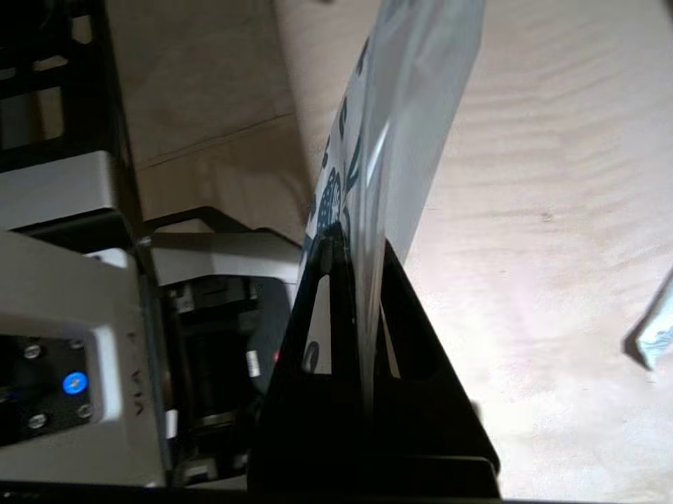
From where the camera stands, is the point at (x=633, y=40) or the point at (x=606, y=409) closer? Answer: The point at (x=606, y=409).
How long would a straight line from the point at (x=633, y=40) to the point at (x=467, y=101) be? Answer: 9.4 cm.
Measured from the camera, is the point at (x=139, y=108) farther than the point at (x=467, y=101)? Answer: Yes.
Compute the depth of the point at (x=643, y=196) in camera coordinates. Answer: 23.2 cm.
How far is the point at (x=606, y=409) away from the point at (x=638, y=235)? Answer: 8.5 cm.
